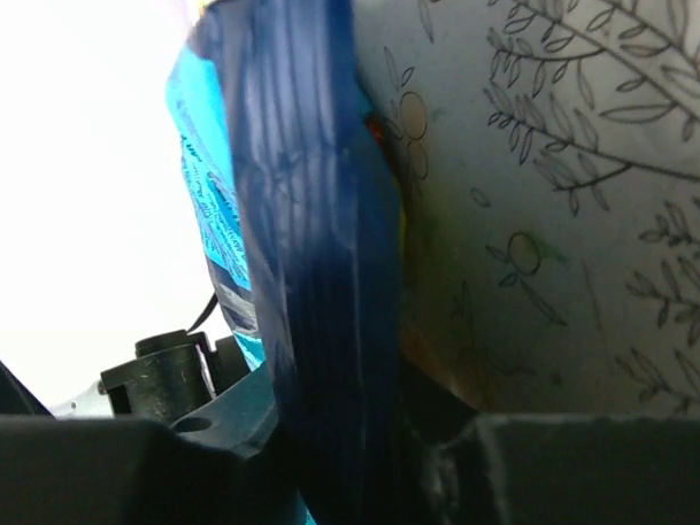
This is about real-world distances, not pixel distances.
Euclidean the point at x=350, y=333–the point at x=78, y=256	65.6 centimeters.
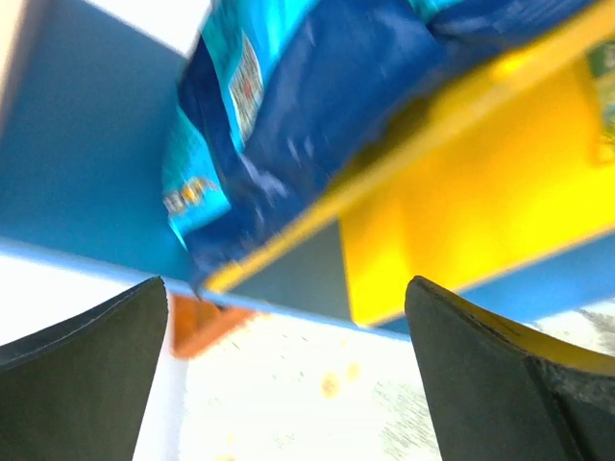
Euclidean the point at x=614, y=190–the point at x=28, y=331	78.1 centimeters.
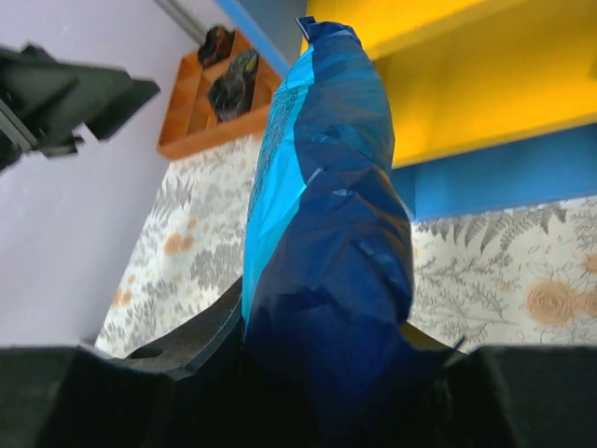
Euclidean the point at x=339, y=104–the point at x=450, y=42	34.8 centimeters.
